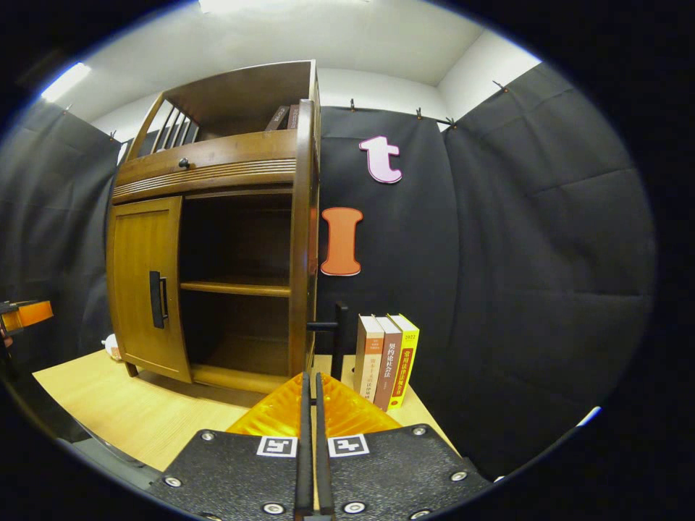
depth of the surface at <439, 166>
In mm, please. Roughly 1046 millimeters.
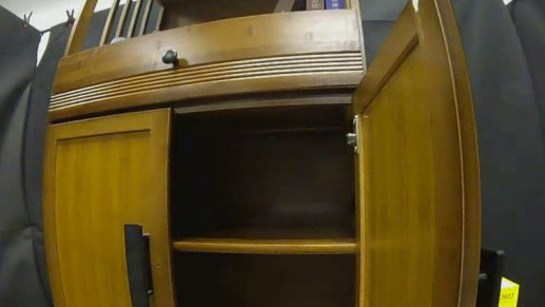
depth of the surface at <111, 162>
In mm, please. Roughly 539 millimeters.
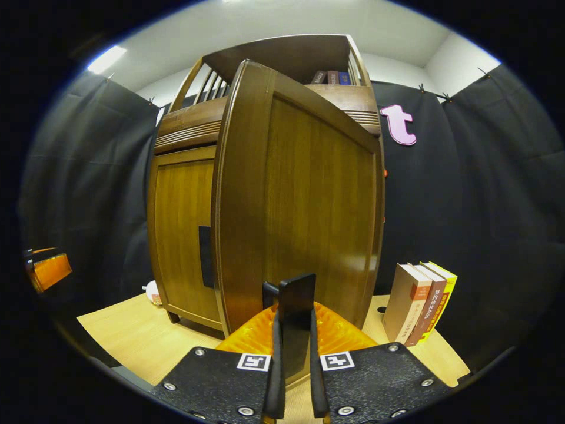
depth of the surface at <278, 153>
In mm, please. Roughly 159 millimeters.
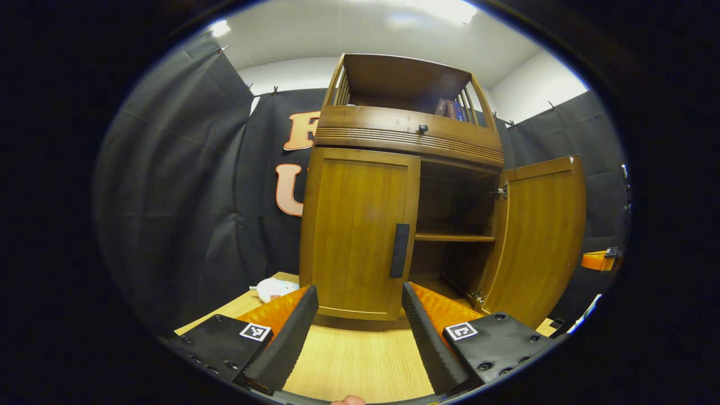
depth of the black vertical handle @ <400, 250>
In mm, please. Roughly 396 millimeters.
